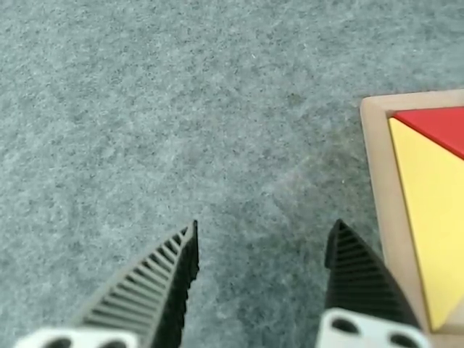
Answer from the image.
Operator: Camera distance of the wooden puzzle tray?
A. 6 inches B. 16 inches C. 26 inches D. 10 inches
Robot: A. 6 inches
